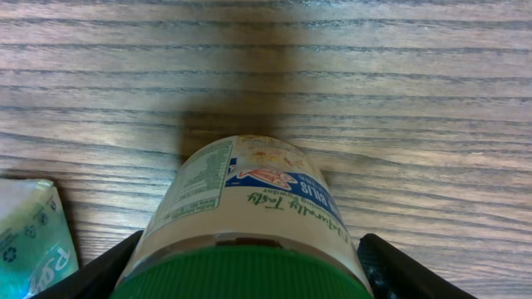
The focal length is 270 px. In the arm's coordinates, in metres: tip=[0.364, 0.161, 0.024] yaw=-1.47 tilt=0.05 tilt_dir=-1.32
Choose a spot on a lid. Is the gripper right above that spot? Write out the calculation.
Lid: at (233, 272)
Spot straight below the gripper: (260, 198)
Gap right in the image ≈ -0.007 m
Gap up in the image ≈ 0.027 m (as if seen from straight overhead; perspective puts the point's pixel below the landing spot)
Image right, in the arm's axes = (cos(yaw), sin(yaw)) = (cos(-1.47), sin(-1.47)) = (0.101, -0.995)
Image up, in the arm's axes = (-sin(yaw), cos(yaw)) = (0.995, 0.101)
Move = gap right * image right + gap up * image up = -0.007 * (0.101, -0.995) + 0.027 * (0.995, 0.101) = (0.026, 0.010) m
Target = tip + move = (0.364, 0.161) + (0.026, 0.010) = (0.390, 0.171) m
Distance to move = sqrt(0.026^2 + 0.010^2) = 0.028 m
Lined up (within 0.02 m)? 0.028 >= 0.02, so no
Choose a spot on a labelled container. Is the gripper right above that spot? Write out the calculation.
Labelled container: at (246, 227)
Spot straight below the gripper: (260, 198)
Gap right in the image ≈ -0.005 m
Gap up in the image ≈ 0.030 m (as if seen from straight overhead; perspective puts the point's pixel below the landing spot)
Image right, in the arm's axes = (cos(yaw), sin(yaw)) = (cos(-1.47), sin(-1.47)) = (0.101, -0.995)
Image up, in the arm's axes = (-sin(yaw), cos(yaw)) = (0.995, 0.101)
Move = gap right * image right + gap up * image up = -0.005 * (0.101, -0.995) + 0.030 * (0.995, 0.101) = (0.029, 0.008) m
Target = tip + move = (0.364, 0.161) + (0.029, 0.008) = (0.393, 0.169) m
Distance to move = sqrt(0.029^2 + 0.008^2) = 0.030 m
Lined up (within 0.02 m)? 0.030 >= 0.02, so no
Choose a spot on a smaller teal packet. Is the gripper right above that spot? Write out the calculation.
Smaller teal packet: at (37, 253)
Spot straight below the gripper: (260, 198)
Gap right in the image ≈ -0.084 m
Gap up in the image ≈ -0.007 m
Image right, in the arm's axes = (cos(yaw), sin(yaw)) = (cos(-1.47), sin(-1.47)) = (0.101, -0.995)
Image up, in the arm's axes = (-sin(yaw), cos(yaw)) = (0.995, 0.101)
Move = gap right * image right + gap up * image up = -0.084 * (0.101, -0.995) + (-0.007) * (0.995, 0.101) = (-0.015, 0.083) m
Target = tip + move = (0.364, 0.161) + (-0.015, 0.083) = (0.349, 0.244) m
Distance to move = sqrt((-0.015)^2 + 0.083^2) = 0.084 m
Lined up (within 0.02 m)? 0.084 >= 0.02, so no
